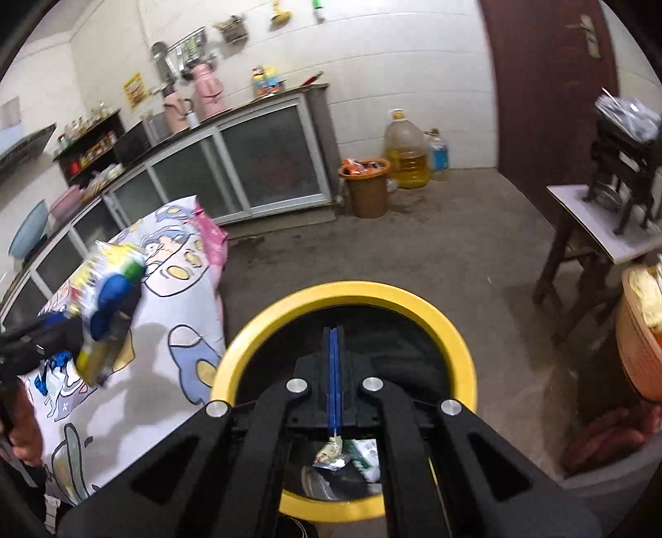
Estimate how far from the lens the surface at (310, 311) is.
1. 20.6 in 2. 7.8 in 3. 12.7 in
3
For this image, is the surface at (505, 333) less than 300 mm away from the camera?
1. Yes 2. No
2
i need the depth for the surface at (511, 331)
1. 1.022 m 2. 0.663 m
2
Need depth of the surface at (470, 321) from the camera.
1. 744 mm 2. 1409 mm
1
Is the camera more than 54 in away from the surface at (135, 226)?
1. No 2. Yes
1
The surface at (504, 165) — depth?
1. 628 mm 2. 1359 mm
2
